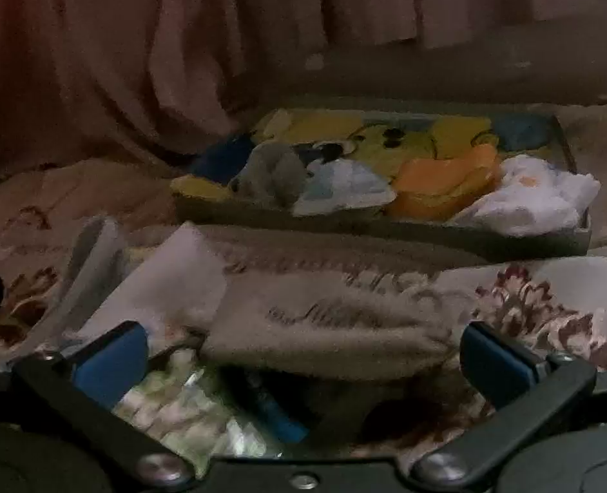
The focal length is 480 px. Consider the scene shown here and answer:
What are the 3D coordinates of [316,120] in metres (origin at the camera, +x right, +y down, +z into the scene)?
(0.016, -0.154, 0.577)

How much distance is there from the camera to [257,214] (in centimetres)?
36.6

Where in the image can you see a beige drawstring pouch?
[336, 321]

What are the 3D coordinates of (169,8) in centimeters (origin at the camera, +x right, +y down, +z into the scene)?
(-16.9, -29.9, 53.7)

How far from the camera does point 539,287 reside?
271 mm

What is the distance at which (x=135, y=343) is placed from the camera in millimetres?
121

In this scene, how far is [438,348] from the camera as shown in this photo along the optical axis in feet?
0.717

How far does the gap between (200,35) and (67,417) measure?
0.571 m

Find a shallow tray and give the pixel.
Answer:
(374, 227)

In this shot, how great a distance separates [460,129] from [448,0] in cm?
15.2

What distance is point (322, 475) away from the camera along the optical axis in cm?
6.2

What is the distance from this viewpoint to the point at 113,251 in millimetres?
294

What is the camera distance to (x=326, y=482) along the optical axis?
0.200 ft

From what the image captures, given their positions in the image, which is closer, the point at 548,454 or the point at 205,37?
the point at 548,454

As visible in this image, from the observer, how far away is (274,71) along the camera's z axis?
0.574 metres

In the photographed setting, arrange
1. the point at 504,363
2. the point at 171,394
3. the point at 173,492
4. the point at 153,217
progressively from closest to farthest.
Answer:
the point at 173,492 < the point at 504,363 < the point at 171,394 < the point at 153,217

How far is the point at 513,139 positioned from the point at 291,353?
1.375 ft

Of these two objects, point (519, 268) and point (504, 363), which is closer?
point (504, 363)

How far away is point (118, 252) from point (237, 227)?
0.102 metres
